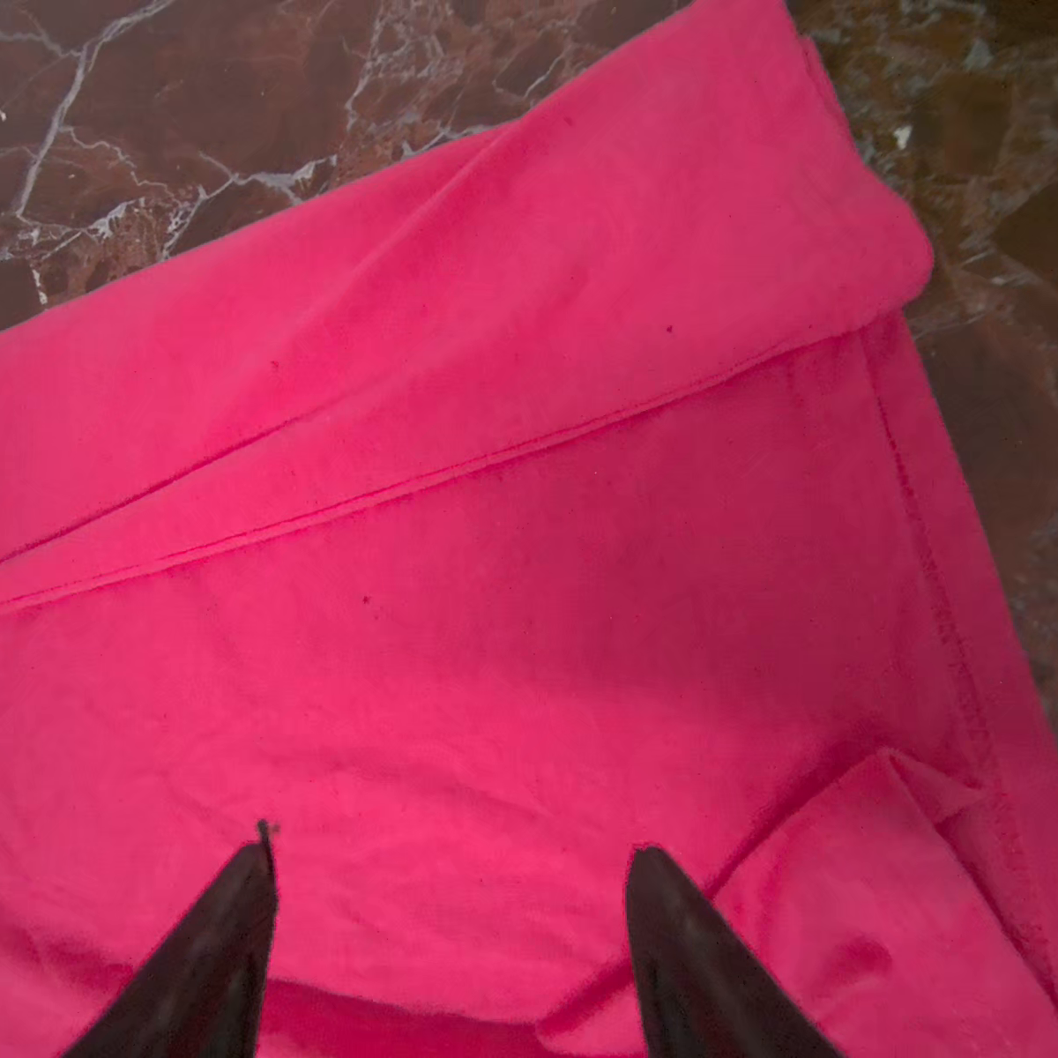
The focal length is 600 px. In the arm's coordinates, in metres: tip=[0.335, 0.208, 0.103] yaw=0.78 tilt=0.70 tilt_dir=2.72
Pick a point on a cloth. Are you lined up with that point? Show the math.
Cloth: at (443, 534)
Going straight down, the gripper lands at: (524, 765)
Error right in the image ≈ -0.024 m
Error up in the image ≈ 0.068 m
Image right, in the arm's axes = (cos(yaw), sin(yaw)) = (cos(0.78), sin(0.78)) = (0.711, 0.703)
Image up, in the arm's axes = (-sin(yaw), cos(yaw)) = (-0.703, 0.711)
Move = error right × image right + error up × image up = -0.024 × (0.711, 0.703) + 0.068 × (-0.703, 0.711) = (-0.065, 0.031) m
New position = tip + move = (0.335, 0.208) + (-0.065, 0.031) = (0.270, 0.239) m
Distance to move = √((-0.065)² + 0.031²) = 0.072 m
Lined up (within 0.02 m)? 0.072 ≥ 0.02, so no
